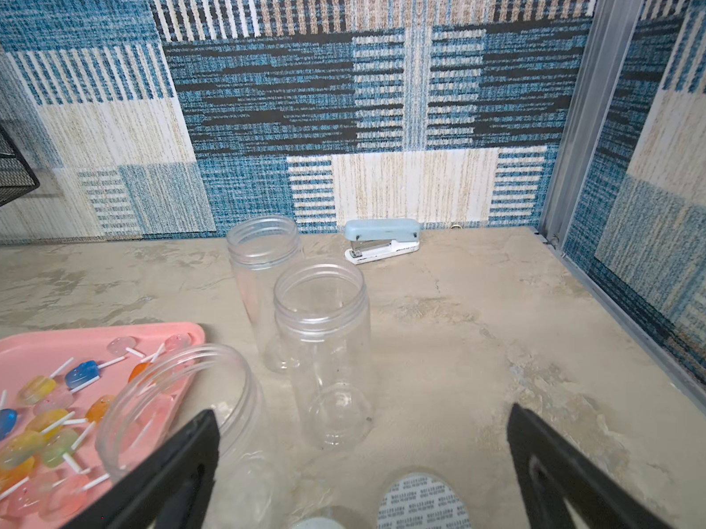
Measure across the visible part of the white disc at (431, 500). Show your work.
Actual size ≈ 4.7 cm
Endpoints: (381, 500), (461, 500)
Size in pixels = 461 - 381 = 80 px
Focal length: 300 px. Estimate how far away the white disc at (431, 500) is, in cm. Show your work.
Depth = focal length · actual size / size in pixels = 300 · 4.7 / 80 = 17.6 cm
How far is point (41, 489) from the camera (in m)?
0.195
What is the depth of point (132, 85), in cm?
42.3
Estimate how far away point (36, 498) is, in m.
0.191
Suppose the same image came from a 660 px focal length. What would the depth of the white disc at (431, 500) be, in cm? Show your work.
Depth = focal length · actual size / size in pixels = 660 · 4.7 / 80 = 38.8 cm
